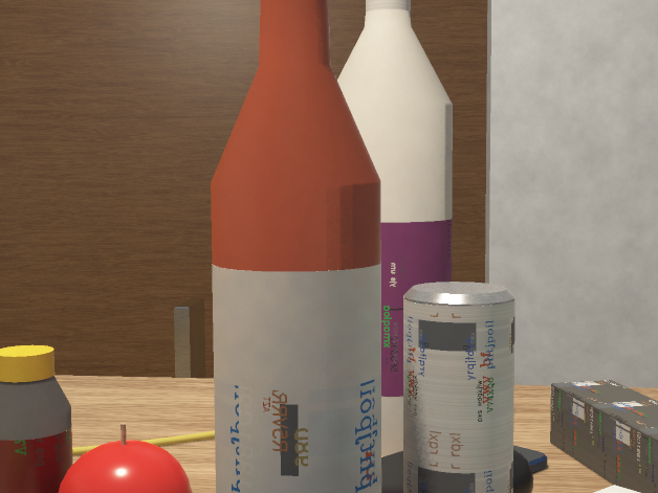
From where the camera stands, is the box near (644, 447) or the surface at (328, 44) closer?
The surface at (328, 44).
Depth of the bottle near (24, 451) from the viewer in inches? A rough figure will do.
19 in.
camera to the surface at (490, 160) distance pls
(Unit: inches) A rough figure will do.
71 in.
